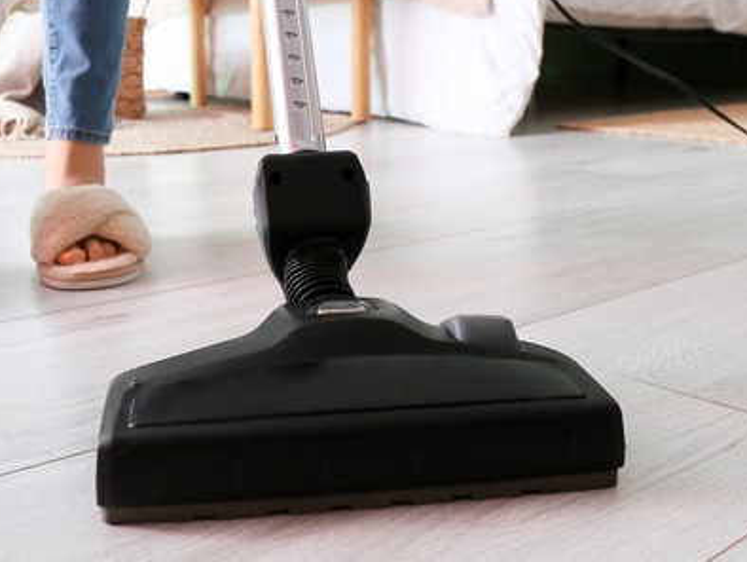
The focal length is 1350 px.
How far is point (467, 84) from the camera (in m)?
2.455
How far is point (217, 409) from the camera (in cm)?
87.1
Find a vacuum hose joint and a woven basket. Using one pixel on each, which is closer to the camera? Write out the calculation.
Vacuum hose joint: pixel (311, 221), depth ~ 93.5 cm
Woven basket: pixel (133, 65), depth ~ 284.8 cm
Depths: 93.5 < 284.8
Closer to the camera: vacuum hose joint
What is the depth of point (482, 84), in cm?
241.9
